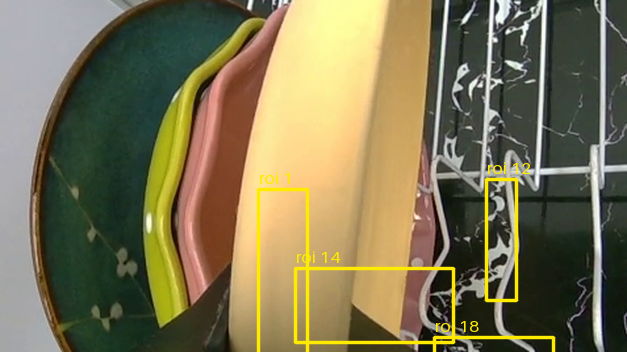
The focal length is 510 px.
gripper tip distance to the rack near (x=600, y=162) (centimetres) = 23
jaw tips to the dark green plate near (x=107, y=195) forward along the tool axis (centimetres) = 6
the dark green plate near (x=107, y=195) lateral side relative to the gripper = left
